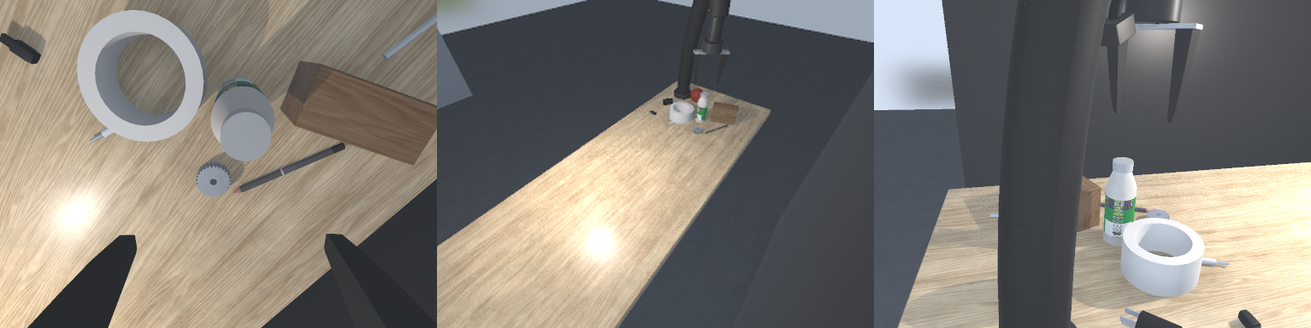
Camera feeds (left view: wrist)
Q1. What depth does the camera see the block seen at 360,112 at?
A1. Around 21.3 cm.

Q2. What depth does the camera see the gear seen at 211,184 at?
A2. Around 30.8 cm.

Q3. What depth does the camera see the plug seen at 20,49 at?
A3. Around 26.1 cm.

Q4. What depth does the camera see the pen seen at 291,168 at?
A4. Around 30.3 cm.

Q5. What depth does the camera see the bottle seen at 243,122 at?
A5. Around 16.0 cm.

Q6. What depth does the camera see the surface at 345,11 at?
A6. Around 25.1 cm.

